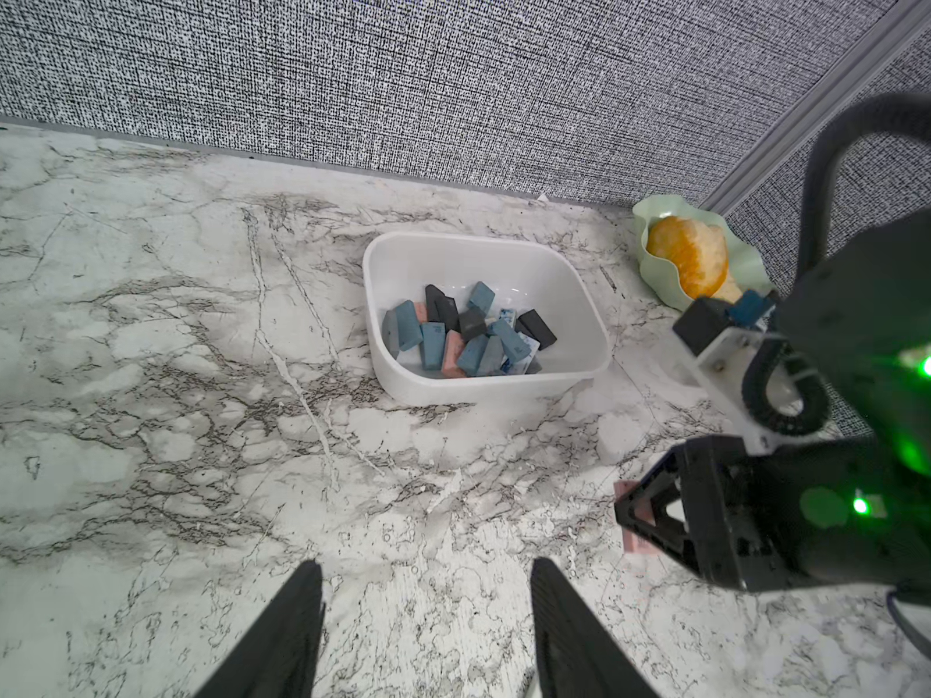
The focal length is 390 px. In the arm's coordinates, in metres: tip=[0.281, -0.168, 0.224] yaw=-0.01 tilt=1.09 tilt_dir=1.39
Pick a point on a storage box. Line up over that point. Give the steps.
Storage box: at (453, 259)
Spot straight below the gripper: (324, 615)
Error right in the picture ≈ 0.093 m
Error up in the picture ≈ 0.303 m
Picture right, in the arm's axes = (cos(yaw), sin(yaw)) = (cos(-0.01), sin(-0.01)) = (1.000, -0.010)
Picture up, in the arm's axes = (-sin(yaw), cos(yaw)) = (0.010, 1.000)
Move = error right × picture right + error up × picture up = 0.093 × (1.000, -0.010) + 0.303 × (0.010, 1.000) = (0.096, 0.302) m
Goal = tip + move = (0.281, -0.168) + (0.096, 0.302) = (0.377, 0.134) m
Distance to move = √(0.096² + 0.302²) = 0.317 m
Lined up before the move (within 0.02 m)? 0.317 ≥ 0.02, so no
